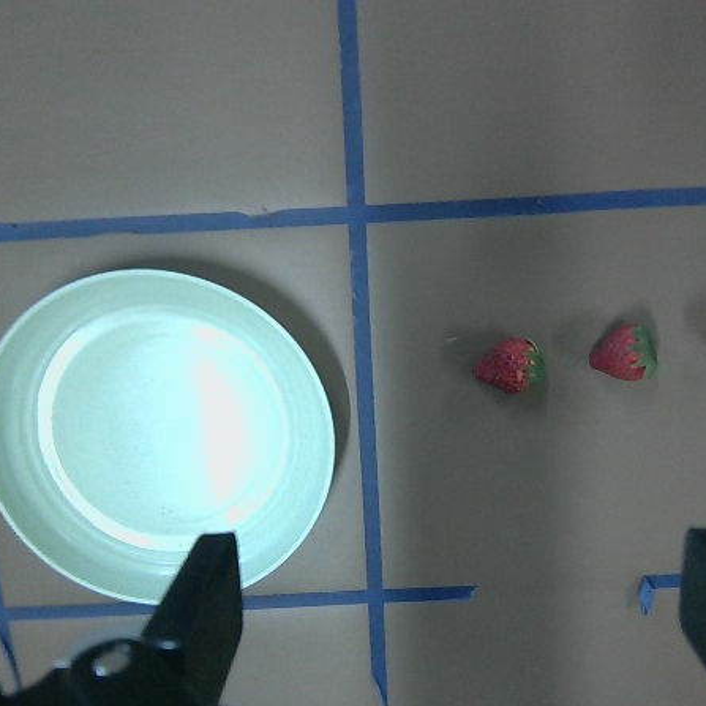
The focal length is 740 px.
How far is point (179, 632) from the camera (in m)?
0.110
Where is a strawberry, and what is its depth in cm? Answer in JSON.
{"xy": [510, 367], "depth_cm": 39.7}
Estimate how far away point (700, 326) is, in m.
0.420
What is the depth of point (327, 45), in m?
0.377
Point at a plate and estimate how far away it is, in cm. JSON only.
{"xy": [152, 414], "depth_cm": 42.4}
